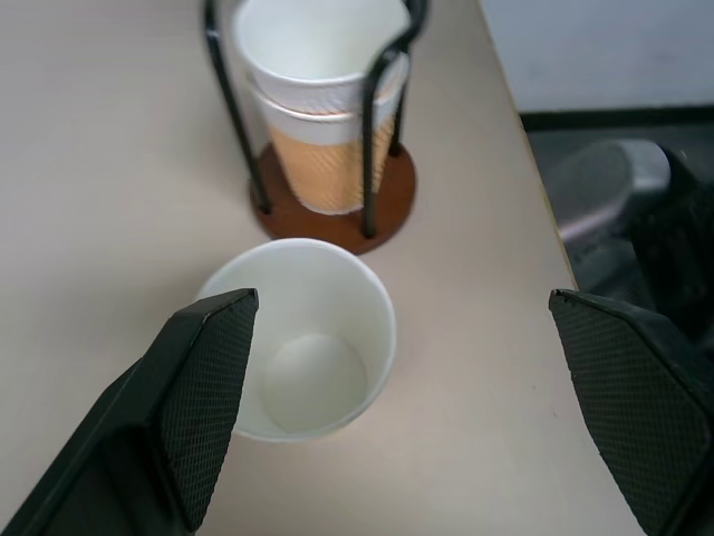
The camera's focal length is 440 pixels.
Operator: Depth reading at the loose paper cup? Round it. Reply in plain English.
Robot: It's roughly 23 cm from the lens.
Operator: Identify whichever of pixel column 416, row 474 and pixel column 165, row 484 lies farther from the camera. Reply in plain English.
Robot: Pixel column 416, row 474, by depth.
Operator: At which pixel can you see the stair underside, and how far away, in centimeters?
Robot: This image doesn't seem to have a stair underside in it.
